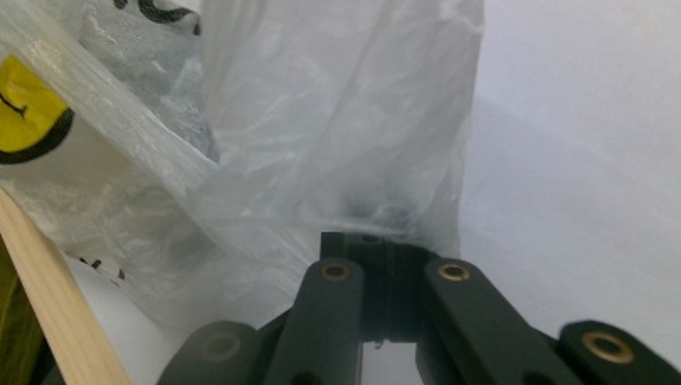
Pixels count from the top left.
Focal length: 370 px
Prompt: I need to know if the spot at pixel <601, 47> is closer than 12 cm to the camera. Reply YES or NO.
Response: NO.

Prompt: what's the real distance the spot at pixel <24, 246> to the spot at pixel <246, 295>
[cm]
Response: 14.7

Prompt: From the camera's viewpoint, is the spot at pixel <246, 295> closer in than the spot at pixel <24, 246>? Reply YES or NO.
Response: YES.

